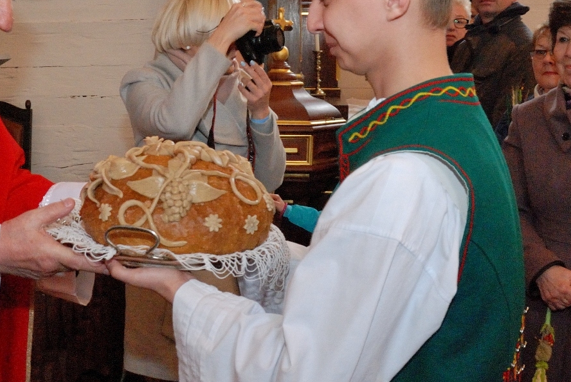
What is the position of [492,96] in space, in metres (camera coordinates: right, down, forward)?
(1.06, -0.49, 4.30)

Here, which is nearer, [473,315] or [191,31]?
[473,315]

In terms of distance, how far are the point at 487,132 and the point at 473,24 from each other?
3.38m

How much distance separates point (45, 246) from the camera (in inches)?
65.0

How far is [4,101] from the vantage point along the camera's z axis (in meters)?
4.75

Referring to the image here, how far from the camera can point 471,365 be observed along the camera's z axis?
134 cm

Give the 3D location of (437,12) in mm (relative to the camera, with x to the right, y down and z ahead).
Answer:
(258, -305, 1397)

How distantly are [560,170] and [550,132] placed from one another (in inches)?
5.3

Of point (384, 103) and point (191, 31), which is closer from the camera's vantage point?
point (384, 103)

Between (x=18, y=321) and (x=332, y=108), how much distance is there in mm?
1816

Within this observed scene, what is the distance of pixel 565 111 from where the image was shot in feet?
8.79

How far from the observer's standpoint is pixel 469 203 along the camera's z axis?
1301 millimetres

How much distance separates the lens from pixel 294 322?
4.01 ft

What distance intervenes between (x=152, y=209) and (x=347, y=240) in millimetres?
490

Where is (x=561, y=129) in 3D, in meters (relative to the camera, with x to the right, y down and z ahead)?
(0.87, -0.20, 2.69)

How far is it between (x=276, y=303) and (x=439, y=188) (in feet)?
1.96

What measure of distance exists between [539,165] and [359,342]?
1.68 meters

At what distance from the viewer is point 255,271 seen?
1.63 m

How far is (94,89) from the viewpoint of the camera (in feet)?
15.7

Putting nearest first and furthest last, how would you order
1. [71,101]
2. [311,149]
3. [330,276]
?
[330,276] < [311,149] < [71,101]

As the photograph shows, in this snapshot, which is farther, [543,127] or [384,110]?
[543,127]

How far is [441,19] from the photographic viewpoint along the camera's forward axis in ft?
4.62

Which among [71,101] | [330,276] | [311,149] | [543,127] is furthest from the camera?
[71,101]
